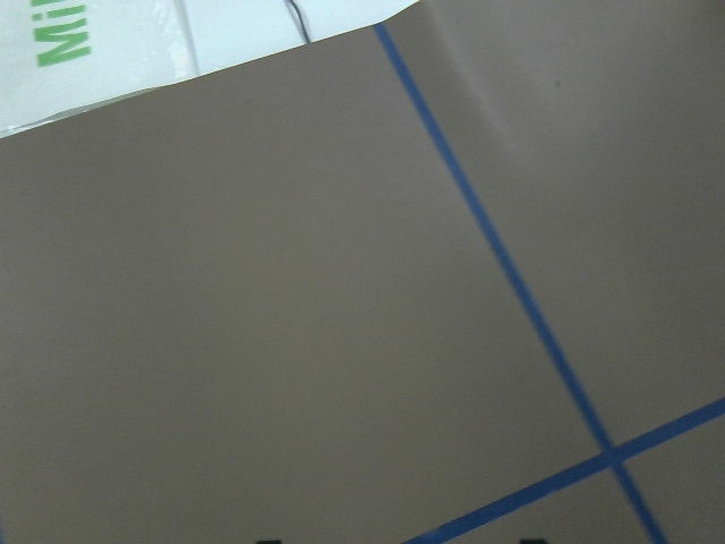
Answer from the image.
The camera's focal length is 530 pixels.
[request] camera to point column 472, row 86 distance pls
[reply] 44.9 centimetres
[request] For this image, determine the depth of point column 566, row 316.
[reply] 38.7 centimetres
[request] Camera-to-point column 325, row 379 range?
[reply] 37.2 centimetres
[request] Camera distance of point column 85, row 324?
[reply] 38.2 centimetres
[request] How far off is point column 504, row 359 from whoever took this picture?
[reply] 37.7 centimetres
